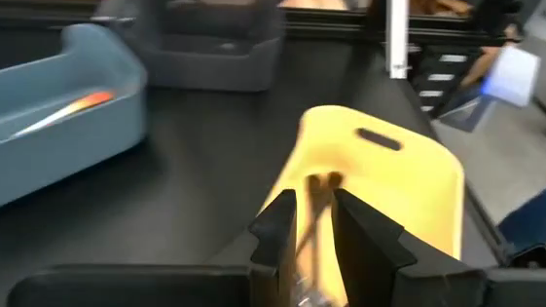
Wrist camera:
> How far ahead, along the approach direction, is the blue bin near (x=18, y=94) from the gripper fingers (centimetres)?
24cm.
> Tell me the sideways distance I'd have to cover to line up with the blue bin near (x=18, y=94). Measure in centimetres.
Left 30cm.
